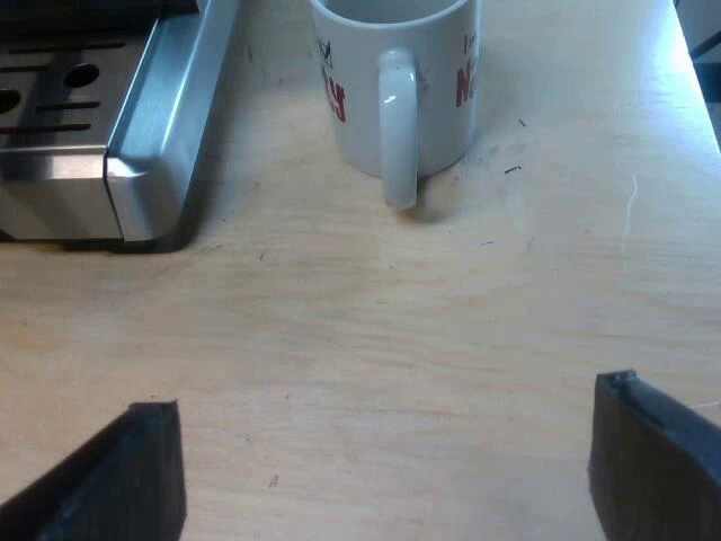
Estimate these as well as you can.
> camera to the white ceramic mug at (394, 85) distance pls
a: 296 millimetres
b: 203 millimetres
a
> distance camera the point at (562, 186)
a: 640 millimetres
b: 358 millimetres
b
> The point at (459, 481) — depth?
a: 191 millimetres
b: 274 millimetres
b
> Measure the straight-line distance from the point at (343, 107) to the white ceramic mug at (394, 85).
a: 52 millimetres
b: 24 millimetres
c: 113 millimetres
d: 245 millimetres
a
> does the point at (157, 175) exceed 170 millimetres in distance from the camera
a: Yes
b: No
a
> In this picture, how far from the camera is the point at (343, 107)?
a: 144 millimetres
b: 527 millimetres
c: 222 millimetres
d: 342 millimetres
d
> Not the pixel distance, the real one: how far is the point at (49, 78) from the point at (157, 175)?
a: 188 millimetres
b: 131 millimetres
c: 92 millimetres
c
